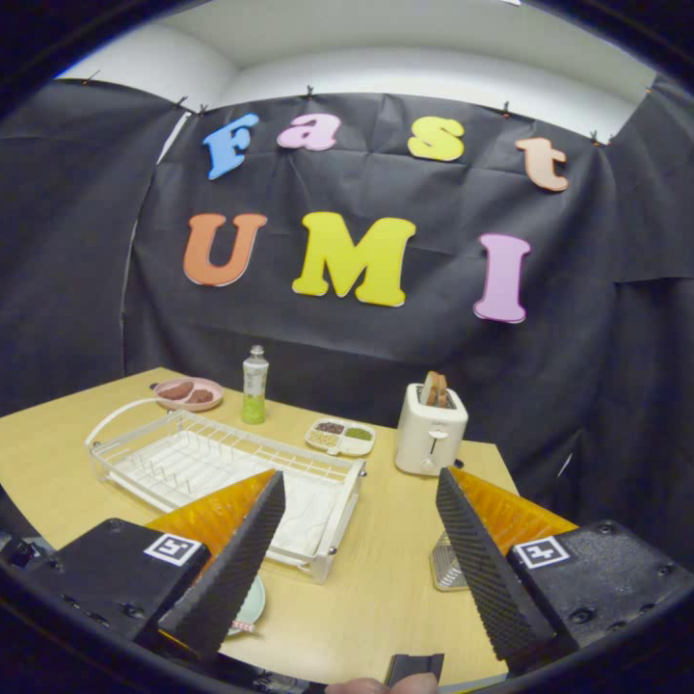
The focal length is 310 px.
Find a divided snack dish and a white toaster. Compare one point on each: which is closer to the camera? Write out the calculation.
Divided snack dish: at (341, 437), depth ≈ 70.3 cm
White toaster: at (428, 432), depth ≈ 58.2 cm
Comparison: 58.2 < 70.3
Answer: white toaster
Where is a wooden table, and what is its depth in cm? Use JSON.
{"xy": [377, 577], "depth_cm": 30.1}
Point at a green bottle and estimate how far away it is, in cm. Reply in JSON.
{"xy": [253, 388], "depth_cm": 68.7}
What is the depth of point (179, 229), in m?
0.837
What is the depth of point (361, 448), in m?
0.664
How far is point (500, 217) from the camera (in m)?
0.775
